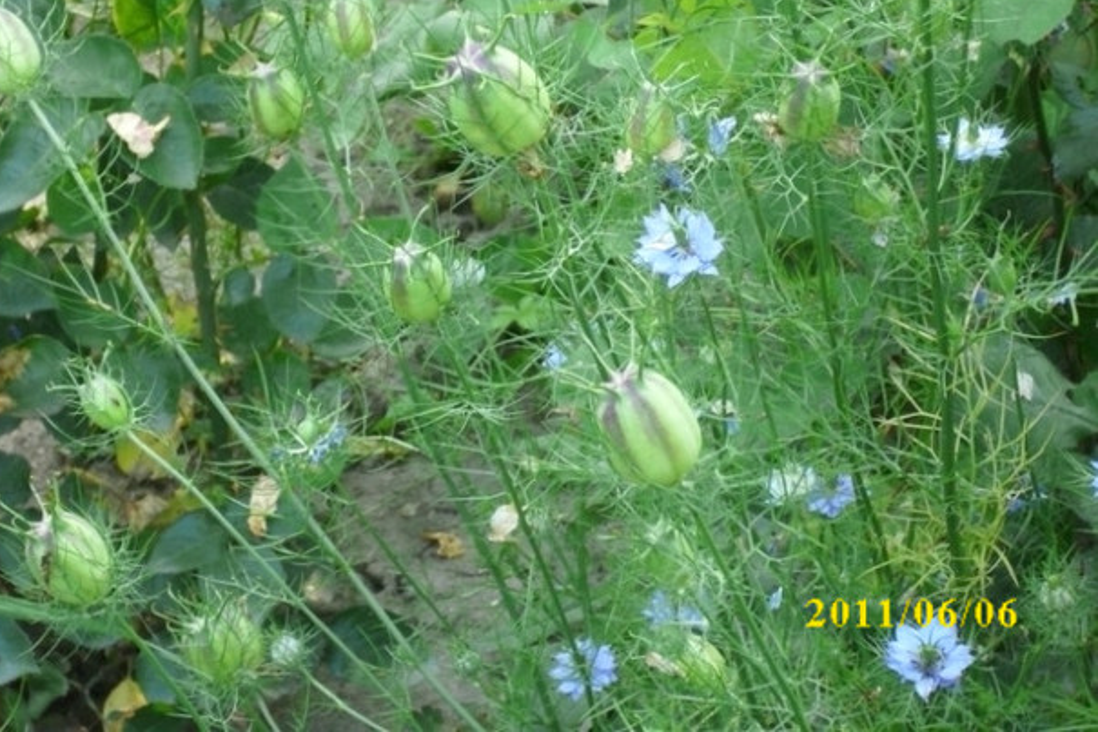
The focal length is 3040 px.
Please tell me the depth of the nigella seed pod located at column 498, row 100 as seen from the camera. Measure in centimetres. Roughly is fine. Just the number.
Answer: 78
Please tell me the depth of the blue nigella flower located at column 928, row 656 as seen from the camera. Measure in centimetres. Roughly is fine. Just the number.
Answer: 88
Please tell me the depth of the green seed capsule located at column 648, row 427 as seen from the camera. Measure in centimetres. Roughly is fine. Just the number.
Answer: 75
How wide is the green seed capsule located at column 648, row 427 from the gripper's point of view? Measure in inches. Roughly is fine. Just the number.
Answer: 1
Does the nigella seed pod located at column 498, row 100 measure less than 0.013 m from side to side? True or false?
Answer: False.
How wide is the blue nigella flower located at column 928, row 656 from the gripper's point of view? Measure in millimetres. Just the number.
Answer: 25
